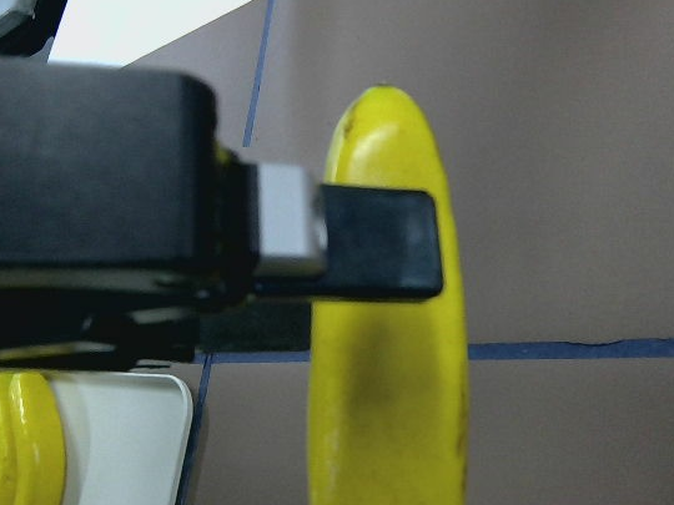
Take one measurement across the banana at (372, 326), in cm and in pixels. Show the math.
Physical span ≈ 3.4 cm
Endpoints: (312, 326), (464, 326)
Span in the image = 464 − 312 = 152 px
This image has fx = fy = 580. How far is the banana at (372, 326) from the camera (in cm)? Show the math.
Depth = focal length × physical span / span in the image = 580 × 3.4 / 152 = 13.0 cm
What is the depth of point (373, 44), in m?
0.495
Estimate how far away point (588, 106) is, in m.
0.358
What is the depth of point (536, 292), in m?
0.339
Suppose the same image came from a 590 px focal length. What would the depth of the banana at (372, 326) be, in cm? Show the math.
Depth = focal length × physical span / span in the image = 590 × 3.4 / 152 = 13.2 cm
